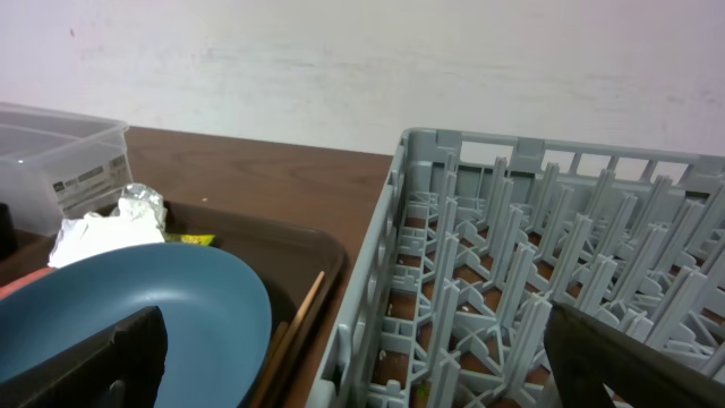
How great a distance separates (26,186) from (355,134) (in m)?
0.43

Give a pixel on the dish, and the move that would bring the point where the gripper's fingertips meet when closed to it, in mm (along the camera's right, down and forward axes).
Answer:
(170, 300), offset (-161, 50, 218)

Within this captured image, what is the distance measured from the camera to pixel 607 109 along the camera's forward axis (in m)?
0.52

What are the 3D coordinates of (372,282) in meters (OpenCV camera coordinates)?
(0.009, 0.055, 0.253)

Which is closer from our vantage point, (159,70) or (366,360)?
(366,360)

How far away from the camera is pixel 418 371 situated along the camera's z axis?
0.26m

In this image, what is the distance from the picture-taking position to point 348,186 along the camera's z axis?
0.53m

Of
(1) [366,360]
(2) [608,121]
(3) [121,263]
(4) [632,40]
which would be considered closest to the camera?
(1) [366,360]

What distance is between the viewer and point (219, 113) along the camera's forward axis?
666mm

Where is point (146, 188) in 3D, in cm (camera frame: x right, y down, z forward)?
(-24.7, -1.6, 42.6)

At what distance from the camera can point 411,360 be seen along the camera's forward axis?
262mm

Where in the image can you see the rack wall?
(385,282)

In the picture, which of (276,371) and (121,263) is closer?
(276,371)

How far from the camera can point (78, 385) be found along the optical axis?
0.06 metres

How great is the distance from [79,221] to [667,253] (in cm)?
60.3

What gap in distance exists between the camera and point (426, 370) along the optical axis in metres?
0.26

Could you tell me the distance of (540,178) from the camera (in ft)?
1.45

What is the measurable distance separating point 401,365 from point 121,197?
359 mm

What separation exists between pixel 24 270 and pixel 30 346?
131mm
